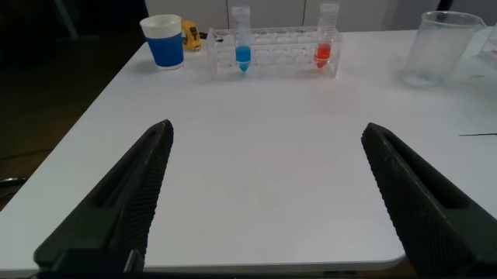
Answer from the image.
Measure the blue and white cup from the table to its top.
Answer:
~89mm
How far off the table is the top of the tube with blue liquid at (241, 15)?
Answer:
~113mm
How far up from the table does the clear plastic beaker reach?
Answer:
~100mm
